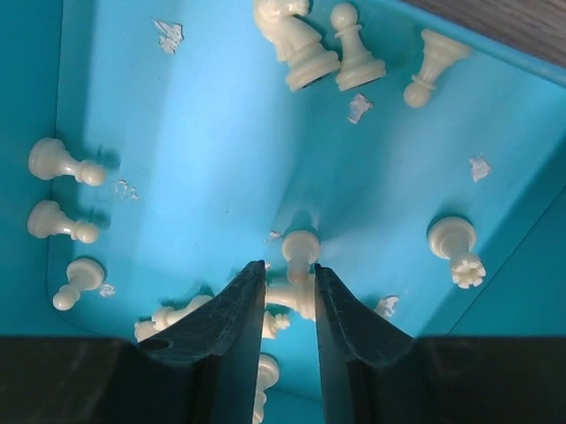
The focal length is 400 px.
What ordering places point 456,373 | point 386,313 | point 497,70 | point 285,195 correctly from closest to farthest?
point 456,373 < point 497,70 < point 285,195 < point 386,313

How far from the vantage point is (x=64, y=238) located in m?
0.17

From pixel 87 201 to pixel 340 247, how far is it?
106mm

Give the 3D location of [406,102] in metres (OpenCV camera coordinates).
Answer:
(0.040, -0.035, 0.127)

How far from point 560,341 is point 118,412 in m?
0.04

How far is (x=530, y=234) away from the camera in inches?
5.90

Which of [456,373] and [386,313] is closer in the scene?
[456,373]

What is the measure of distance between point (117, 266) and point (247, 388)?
0.358 feet

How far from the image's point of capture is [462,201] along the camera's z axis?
0.488 feet

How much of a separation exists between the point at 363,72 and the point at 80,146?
0.11 meters

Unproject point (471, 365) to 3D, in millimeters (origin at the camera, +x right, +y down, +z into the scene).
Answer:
(16, 13, 32)

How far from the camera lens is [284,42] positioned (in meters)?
0.12

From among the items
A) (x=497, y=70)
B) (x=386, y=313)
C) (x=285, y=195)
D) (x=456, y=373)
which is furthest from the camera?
(x=386, y=313)

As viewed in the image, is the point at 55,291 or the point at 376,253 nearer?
the point at 376,253

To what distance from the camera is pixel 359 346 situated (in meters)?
0.07

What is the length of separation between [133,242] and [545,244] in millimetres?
163

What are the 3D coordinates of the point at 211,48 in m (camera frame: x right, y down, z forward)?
(-0.024, -0.054, 0.133)

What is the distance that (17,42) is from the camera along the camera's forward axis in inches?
4.56

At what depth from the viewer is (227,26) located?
13.0cm

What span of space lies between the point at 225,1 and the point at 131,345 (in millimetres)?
120

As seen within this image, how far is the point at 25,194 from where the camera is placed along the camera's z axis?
0.15 metres

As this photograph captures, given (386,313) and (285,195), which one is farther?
(386,313)

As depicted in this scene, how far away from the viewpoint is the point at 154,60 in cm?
13.7
